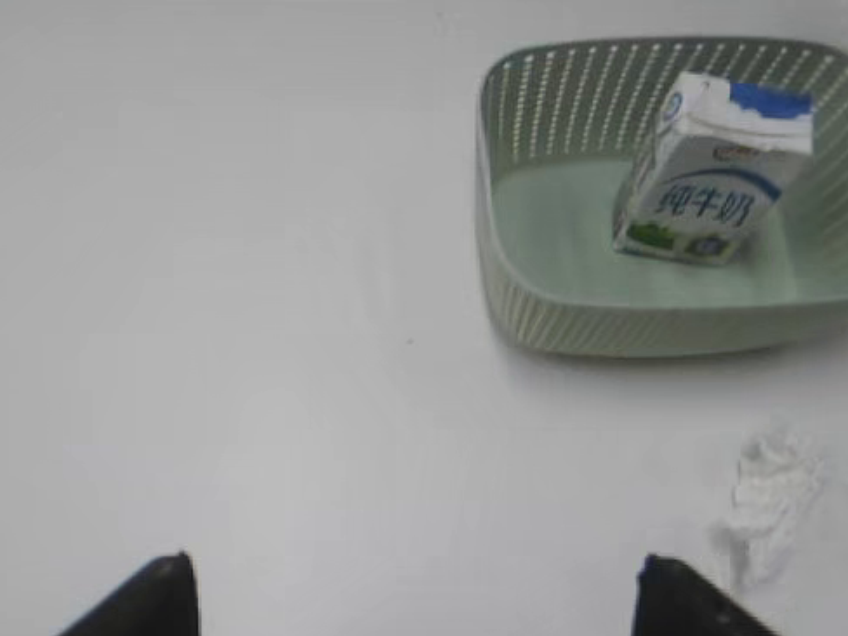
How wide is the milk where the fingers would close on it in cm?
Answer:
7.2 cm
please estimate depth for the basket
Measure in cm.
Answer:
40.4 cm
